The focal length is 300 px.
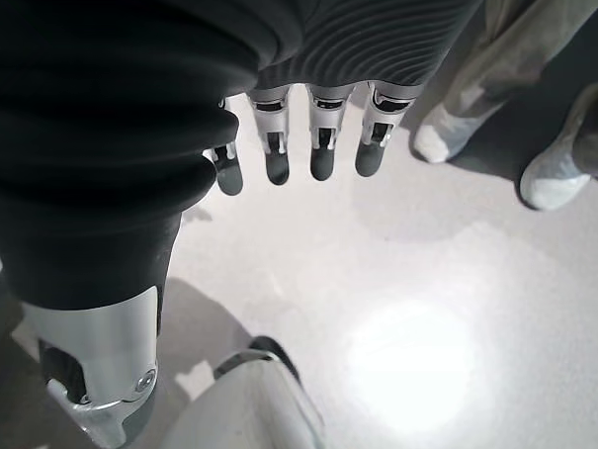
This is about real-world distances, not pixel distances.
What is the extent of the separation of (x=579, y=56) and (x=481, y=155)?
0.354 metres

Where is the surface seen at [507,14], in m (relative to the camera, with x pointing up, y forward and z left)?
(0.265, 0.376, -0.263)

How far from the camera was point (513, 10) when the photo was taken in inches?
14.34

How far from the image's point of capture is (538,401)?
1.653ft

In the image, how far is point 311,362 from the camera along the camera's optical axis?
0.529m

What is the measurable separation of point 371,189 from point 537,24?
334 millimetres

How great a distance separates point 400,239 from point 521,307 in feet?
0.787

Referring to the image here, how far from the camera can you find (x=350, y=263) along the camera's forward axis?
22.49 inches

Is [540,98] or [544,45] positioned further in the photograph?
[540,98]

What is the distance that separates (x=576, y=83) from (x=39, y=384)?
1228 mm

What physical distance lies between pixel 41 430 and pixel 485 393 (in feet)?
2.511

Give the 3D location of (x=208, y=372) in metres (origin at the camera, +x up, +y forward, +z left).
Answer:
(-0.261, 0.536, 0.160)

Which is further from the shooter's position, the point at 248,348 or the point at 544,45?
the point at 248,348

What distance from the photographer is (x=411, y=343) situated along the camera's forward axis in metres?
0.533

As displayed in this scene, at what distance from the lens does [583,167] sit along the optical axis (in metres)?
0.482

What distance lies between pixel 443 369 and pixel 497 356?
0.098m

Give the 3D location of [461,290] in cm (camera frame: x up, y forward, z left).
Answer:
(-12.1, 55.3, -29.7)

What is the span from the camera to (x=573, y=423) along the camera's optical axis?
49.3cm

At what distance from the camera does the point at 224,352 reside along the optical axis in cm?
54.2

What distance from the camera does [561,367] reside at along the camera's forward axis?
51.7cm

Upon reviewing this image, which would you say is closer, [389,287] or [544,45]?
[544,45]
